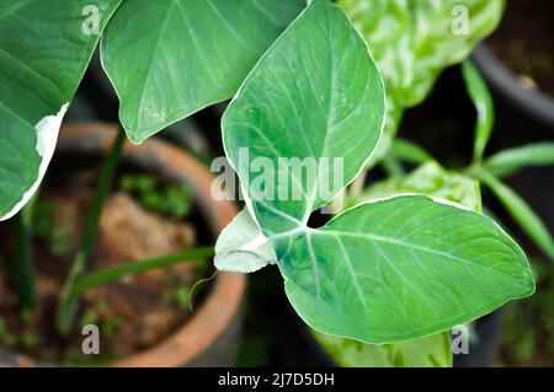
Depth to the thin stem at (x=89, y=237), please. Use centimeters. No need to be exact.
101

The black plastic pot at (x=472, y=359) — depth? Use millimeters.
1173

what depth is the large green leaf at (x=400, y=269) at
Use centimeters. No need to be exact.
80

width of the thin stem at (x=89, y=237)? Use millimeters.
8

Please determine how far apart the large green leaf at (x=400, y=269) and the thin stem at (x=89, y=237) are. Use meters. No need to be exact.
0.30

